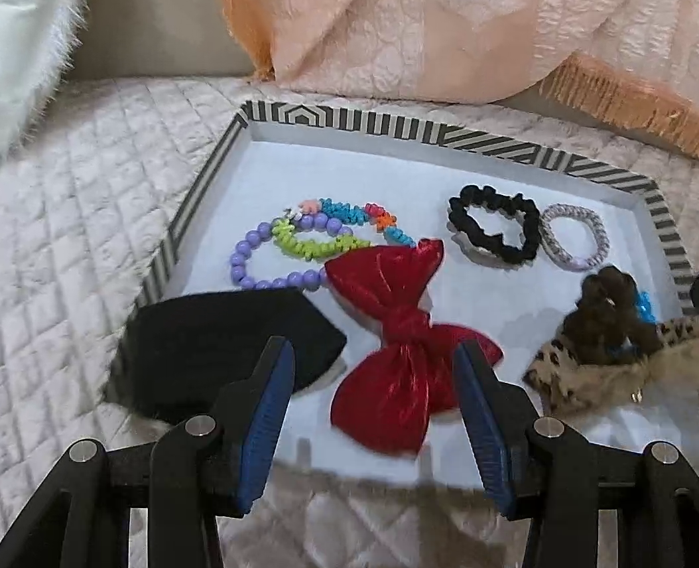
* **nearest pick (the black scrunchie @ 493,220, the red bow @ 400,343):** the red bow
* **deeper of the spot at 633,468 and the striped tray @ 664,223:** the striped tray @ 664,223
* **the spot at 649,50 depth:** 24.6 cm
